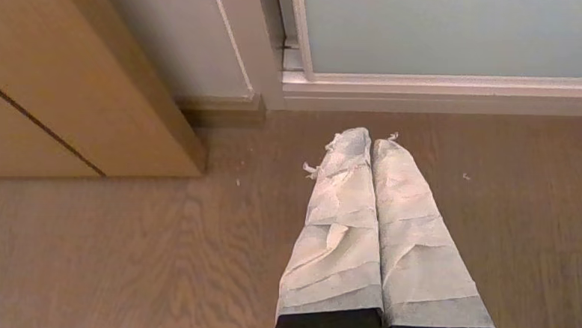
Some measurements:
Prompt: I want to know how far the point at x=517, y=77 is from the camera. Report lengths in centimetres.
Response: Around 74.1 cm.

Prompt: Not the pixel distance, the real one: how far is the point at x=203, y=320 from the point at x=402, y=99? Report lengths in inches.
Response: Looks like 18.2 in.

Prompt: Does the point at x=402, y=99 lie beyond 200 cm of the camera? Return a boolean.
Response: false

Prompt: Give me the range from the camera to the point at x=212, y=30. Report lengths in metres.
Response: Roughly 0.624 m from the viewpoint.

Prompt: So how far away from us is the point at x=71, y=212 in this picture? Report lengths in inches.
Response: Depth: 31.5 in.

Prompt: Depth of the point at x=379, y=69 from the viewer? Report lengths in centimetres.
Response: Roughly 74.8 cm from the viewpoint.

